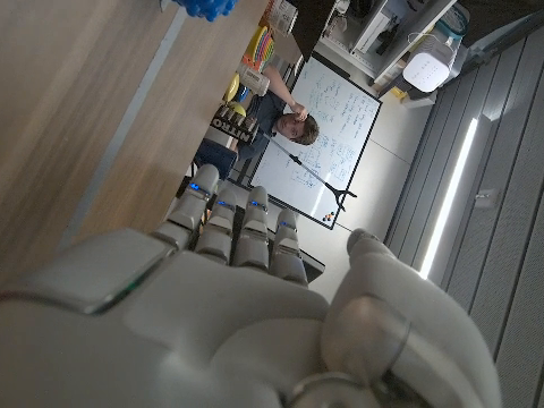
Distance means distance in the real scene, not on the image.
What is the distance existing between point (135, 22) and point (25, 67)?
0.086 meters

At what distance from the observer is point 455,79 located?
225.8 cm

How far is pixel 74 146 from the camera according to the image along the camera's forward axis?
0.198m

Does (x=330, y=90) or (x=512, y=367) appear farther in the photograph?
(x=330, y=90)

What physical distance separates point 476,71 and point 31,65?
287.4cm

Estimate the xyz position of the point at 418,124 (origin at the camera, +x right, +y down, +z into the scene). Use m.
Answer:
(1.529, -0.767, 2.458)

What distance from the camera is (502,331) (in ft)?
3.729

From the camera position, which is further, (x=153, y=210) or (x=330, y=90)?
(x=330, y=90)

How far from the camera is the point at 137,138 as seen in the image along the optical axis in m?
0.277

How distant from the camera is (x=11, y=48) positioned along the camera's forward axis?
0.438 feet

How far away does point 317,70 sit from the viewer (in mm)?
2098

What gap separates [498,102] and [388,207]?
1138mm

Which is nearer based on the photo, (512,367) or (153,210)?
(153,210)

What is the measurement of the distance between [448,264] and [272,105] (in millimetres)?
1555

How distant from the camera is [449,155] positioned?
6.461 feet

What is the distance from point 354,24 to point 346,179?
1.263 metres

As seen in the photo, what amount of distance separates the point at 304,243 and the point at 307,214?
37.5cm

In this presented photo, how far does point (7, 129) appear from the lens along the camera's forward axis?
0.487 ft

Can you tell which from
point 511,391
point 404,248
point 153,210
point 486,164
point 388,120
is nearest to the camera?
point 153,210

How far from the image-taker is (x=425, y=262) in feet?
5.395

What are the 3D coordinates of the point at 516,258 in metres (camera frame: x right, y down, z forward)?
(1.321, 0.275, 1.201)

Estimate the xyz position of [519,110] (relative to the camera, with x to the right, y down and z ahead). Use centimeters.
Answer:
(166.5, -58.3, 151.1)

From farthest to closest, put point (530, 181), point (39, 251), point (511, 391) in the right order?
point (530, 181) → point (511, 391) → point (39, 251)
